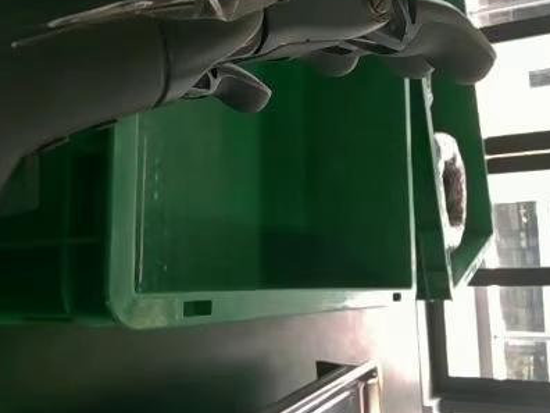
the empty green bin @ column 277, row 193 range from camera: 57.2cm
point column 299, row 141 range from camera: 60.7cm
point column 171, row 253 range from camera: 43.7cm
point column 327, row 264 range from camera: 58.4cm
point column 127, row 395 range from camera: 39.7cm
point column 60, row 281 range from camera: 25.5cm
